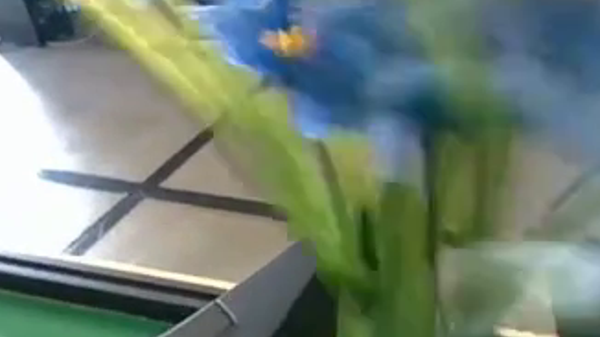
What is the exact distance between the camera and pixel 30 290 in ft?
1.443

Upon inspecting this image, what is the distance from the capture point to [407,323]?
0.096 meters

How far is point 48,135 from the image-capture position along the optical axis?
2.537 metres

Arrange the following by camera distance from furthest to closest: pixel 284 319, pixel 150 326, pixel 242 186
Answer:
pixel 242 186 > pixel 150 326 > pixel 284 319

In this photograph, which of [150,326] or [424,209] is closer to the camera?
[424,209]

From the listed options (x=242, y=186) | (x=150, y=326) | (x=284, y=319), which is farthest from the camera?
(x=242, y=186)

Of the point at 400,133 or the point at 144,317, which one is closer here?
the point at 400,133

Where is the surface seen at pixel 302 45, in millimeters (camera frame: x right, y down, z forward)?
(1, -18, 90)

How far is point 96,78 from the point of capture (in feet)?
9.795

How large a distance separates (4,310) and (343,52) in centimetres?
41.0

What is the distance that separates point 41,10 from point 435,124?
3.673 metres

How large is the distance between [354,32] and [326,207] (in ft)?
0.092

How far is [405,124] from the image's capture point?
0.291ft

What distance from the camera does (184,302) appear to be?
15.52 inches

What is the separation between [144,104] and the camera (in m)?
2.693

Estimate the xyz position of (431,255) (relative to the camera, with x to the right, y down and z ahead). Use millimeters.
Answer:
(21, 14, 93)

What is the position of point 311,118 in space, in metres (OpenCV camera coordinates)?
(0.002, -0.008, 0.092)

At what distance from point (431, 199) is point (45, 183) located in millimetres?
2300

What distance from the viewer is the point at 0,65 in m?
3.229

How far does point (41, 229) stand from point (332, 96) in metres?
2.067

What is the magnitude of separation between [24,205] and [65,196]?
12.5cm

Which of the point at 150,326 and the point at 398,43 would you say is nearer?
the point at 398,43

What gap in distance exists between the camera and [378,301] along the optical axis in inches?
3.77
